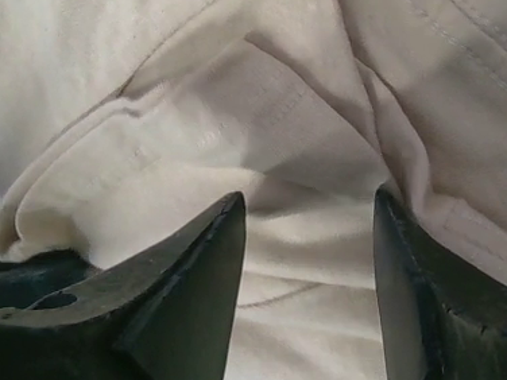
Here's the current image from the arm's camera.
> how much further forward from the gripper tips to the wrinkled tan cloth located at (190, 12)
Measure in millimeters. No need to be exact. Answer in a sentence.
It's 36 mm.
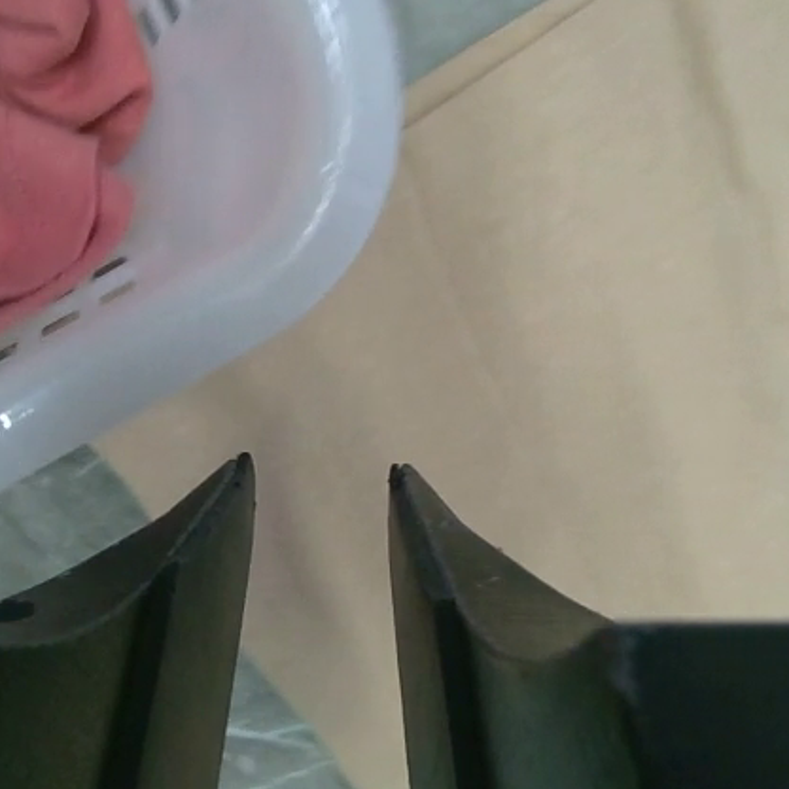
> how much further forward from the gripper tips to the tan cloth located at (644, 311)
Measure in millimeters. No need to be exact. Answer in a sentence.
It's 107 mm.
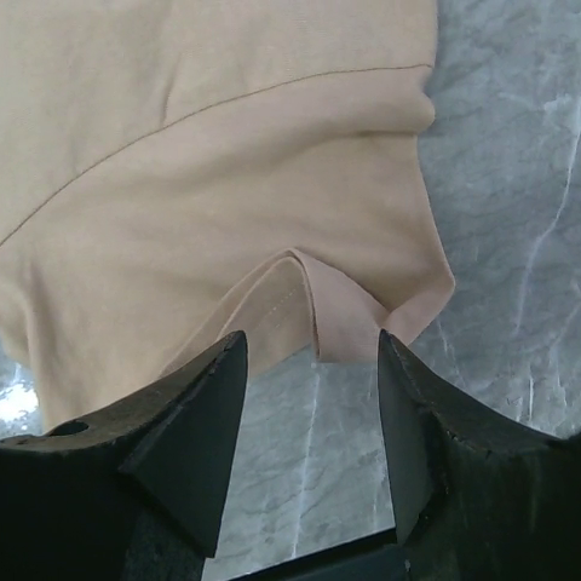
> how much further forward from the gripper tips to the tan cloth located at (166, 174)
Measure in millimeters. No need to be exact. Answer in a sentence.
It's 75 mm.
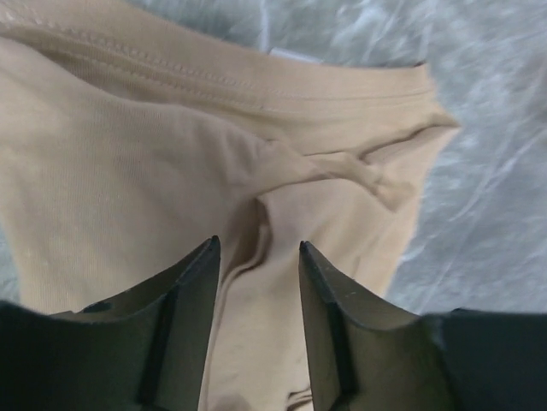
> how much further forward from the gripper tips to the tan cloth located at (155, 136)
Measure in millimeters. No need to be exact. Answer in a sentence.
It's 15 mm.
